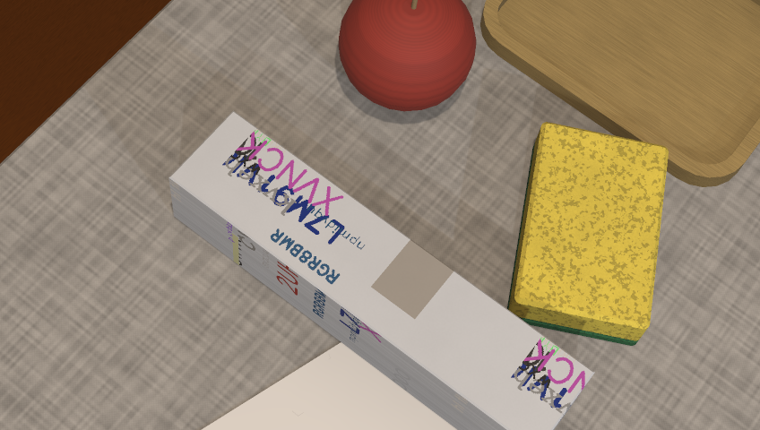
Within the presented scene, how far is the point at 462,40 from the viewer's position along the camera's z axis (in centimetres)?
65.2

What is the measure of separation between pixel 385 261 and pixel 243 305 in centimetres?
7.8

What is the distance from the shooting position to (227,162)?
24.50 inches

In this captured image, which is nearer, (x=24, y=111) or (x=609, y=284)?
(x=609, y=284)

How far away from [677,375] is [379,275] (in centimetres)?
15.5

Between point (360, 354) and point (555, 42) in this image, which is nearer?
point (360, 354)

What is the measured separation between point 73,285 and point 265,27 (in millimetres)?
171

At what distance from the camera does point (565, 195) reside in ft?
2.13

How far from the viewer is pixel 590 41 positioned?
2.349 feet

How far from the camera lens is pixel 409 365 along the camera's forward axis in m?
0.60

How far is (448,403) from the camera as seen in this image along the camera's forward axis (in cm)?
60.3

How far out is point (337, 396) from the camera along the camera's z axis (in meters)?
0.62

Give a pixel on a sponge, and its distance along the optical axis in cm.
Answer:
(590, 234), 64.2 cm

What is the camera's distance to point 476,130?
0.69 m

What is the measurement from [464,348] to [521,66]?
0.18 m

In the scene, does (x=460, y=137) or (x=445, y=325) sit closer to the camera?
(x=445, y=325)

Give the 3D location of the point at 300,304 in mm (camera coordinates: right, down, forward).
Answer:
(-37, 42, 631)

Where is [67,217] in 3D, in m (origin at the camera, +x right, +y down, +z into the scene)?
(-0.150, 0.001, 0.653)
